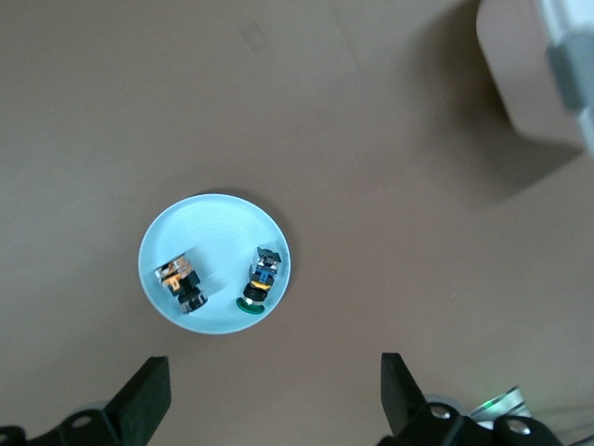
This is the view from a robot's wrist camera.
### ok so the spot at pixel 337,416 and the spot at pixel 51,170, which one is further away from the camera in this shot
the spot at pixel 337,416

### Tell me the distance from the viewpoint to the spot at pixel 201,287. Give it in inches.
roughly 18.6 inches

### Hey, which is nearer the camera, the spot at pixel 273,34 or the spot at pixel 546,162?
the spot at pixel 273,34

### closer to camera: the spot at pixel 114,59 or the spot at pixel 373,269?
the spot at pixel 114,59

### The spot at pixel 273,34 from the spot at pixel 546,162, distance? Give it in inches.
roughly 15.7 inches

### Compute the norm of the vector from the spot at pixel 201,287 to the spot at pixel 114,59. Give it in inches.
roughly 11.2 inches

